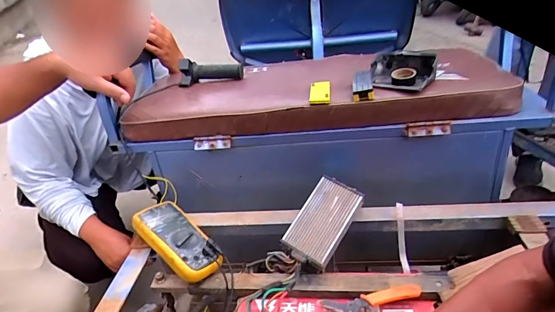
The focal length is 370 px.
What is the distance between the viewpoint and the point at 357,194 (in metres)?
0.651

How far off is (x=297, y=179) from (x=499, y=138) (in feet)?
1.248

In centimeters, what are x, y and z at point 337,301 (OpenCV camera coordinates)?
(9.6, 23.4, 59.2)

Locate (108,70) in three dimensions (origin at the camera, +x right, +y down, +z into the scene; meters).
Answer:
(-0.458, -0.232, 0.996)

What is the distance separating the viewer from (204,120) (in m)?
0.703

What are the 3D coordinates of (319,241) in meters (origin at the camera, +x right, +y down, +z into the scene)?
(0.072, 0.146, 0.627)

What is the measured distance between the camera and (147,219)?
0.665 metres

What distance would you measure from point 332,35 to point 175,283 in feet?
3.207

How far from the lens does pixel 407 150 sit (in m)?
0.691

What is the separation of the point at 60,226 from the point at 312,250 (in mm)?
654

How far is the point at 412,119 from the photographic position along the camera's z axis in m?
0.660

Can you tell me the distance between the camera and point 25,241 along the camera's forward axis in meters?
1.542

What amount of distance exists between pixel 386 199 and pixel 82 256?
2.473ft

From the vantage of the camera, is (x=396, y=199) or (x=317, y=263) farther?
(x=396, y=199)

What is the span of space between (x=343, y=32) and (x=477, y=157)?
697 millimetres

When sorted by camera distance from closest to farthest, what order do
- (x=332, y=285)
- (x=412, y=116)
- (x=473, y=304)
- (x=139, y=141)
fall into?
1. (x=473, y=304)
2. (x=332, y=285)
3. (x=412, y=116)
4. (x=139, y=141)

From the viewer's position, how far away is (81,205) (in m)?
0.906

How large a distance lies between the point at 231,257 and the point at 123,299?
0.244 metres

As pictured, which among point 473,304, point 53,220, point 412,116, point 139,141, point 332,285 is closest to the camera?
point 473,304

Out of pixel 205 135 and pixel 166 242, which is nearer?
pixel 166 242

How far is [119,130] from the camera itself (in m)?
0.738

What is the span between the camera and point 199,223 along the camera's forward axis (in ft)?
2.373

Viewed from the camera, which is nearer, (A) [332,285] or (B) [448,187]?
(A) [332,285]
